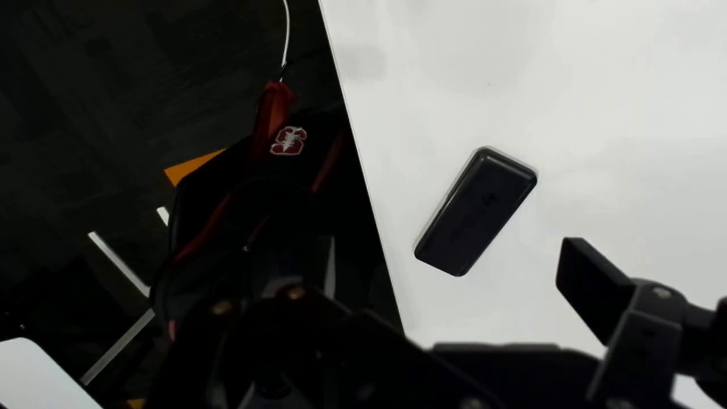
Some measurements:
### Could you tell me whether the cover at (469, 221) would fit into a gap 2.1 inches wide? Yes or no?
No

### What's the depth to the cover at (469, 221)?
The distance between the camera and the cover at (469, 221) comes out to 22.2 inches.

